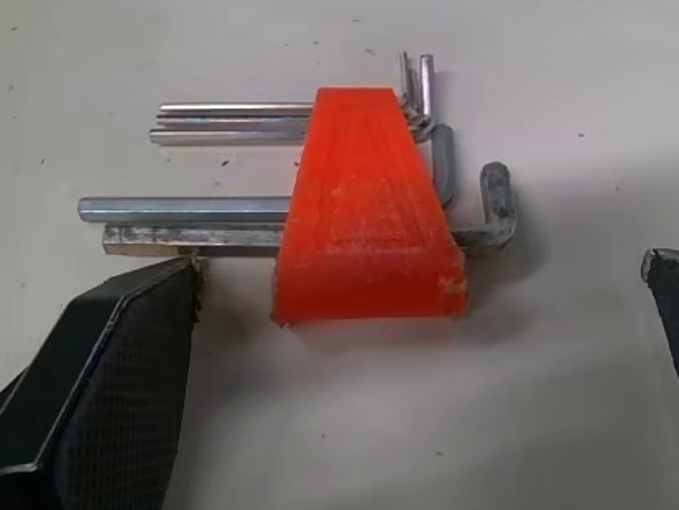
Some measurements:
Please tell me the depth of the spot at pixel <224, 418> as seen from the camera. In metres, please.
Approximately 0.092 meters.
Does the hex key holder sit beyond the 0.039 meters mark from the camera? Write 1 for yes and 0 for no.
1
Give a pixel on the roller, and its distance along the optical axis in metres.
Not in the image.
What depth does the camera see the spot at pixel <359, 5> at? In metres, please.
Approximately 0.141 meters.
